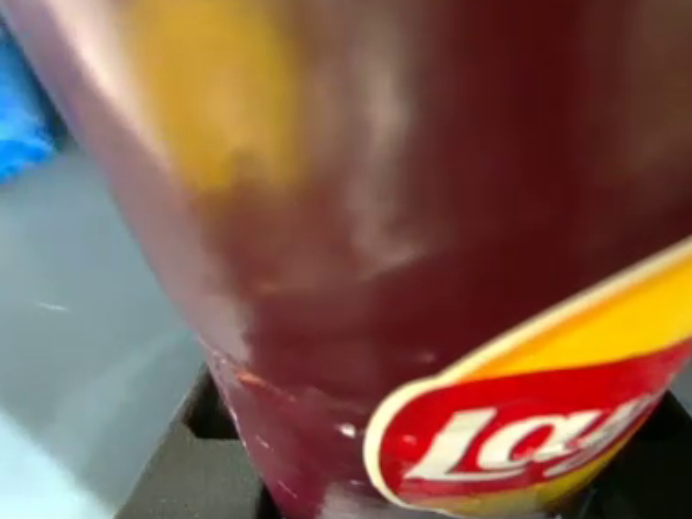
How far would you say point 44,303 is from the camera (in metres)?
0.366

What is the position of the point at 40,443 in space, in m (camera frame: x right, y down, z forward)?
(-0.155, 0.094, 0.305)

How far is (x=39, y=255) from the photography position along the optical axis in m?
0.392

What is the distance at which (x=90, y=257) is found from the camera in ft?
1.289

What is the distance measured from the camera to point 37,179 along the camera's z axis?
43.7 cm

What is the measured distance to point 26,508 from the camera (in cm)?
28.2

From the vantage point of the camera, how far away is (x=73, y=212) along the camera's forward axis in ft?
1.377

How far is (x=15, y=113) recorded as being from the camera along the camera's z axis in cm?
37.1

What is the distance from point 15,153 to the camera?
1.278ft

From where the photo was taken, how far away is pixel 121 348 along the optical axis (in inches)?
13.62
